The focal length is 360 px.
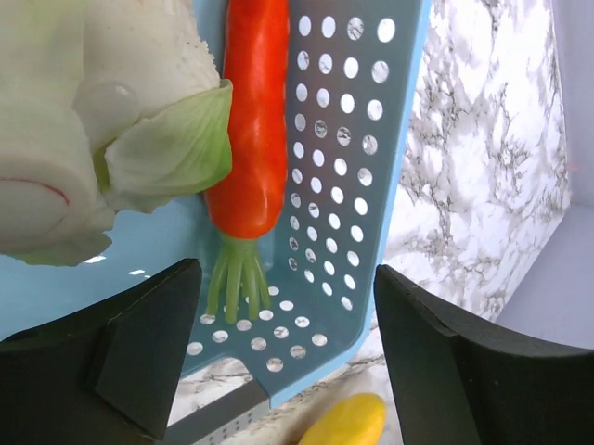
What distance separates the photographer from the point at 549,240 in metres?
0.707

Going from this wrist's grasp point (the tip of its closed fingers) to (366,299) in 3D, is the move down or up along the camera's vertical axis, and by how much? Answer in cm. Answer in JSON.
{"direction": "down", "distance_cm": 2.0}

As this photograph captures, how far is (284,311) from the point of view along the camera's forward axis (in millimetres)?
215

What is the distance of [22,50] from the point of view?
68 millimetres

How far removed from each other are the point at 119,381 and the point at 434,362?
7.3 cm

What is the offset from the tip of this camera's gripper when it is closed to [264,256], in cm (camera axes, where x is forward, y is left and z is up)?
(9.2, 1.6, -0.1)

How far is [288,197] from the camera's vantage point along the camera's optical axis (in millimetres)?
214

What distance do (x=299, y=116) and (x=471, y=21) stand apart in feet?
0.629

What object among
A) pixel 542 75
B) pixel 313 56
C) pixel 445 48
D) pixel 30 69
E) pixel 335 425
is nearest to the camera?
pixel 30 69

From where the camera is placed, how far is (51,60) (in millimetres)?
71

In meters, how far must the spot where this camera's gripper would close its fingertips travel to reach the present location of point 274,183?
0.048

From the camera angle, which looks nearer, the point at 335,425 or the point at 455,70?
the point at 455,70

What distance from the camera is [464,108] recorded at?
321 millimetres

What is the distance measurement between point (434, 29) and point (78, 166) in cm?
26.2

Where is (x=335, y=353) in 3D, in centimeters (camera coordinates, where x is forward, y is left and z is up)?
(19.3, -1.9, -6.8)

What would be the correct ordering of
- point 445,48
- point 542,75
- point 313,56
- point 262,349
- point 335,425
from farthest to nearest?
point 542,75 → point 335,425 → point 445,48 → point 262,349 → point 313,56

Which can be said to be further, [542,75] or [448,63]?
[542,75]

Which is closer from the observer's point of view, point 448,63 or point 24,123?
point 24,123

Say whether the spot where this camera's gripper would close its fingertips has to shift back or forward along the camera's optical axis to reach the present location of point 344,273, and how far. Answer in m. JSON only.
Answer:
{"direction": "forward", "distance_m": 0.051}

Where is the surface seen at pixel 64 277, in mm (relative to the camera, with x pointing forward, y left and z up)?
(170, 111, -24)

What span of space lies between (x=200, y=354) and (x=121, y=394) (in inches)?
4.06

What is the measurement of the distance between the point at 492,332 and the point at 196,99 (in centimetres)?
9.4

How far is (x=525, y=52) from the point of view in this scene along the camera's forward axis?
347mm

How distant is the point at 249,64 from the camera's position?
6.10 inches

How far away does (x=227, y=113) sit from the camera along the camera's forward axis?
118 mm

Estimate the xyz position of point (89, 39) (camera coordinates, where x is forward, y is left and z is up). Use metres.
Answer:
(0.076, 0.044, 0.040)

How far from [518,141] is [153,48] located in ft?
1.458
